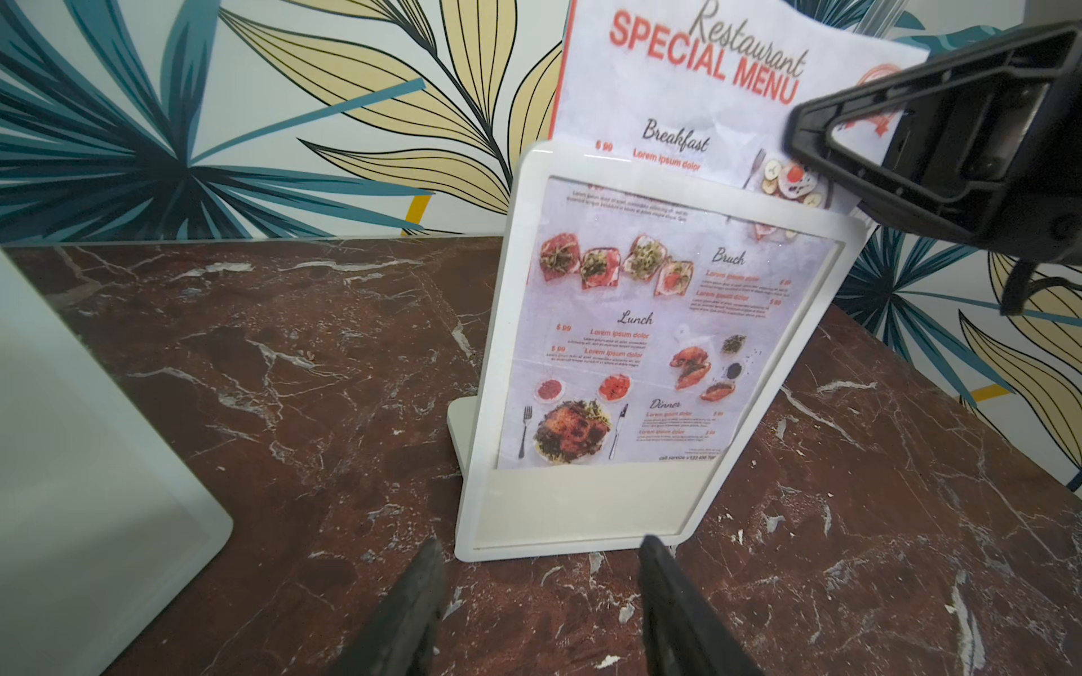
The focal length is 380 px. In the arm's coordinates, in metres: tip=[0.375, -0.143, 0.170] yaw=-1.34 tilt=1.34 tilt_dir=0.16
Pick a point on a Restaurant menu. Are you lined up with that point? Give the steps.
Restaurant menu: at (663, 301)
Going straight down, the gripper lands: below the image
Offset right in the image ≈ 0.053 m
Offset up in the image ≈ 0.099 m
Image right, in the arm's axes = (cos(yaw), sin(yaw)) = (cos(-1.34), sin(-1.34)) = (0.229, -0.973)
Image up, in the arm's axes = (-sin(yaw), cos(yaw)) = (0.973, 0.229)
Move = offset right × image right + offset up × image up = 0.053 × (0.229, -0.973) + 0.099 × (0.973, 0.229) = (0.108, -0.029) m
New position = tip + move = (0.375, -0.143) + (0.108, -0.029) = (0.483, -0.172) m
Length of the move = √(0.108² + (-0.029)²) = 0.112 m
Lined up (within 0.02 m)? 0.112 ≥ 0.02, so no
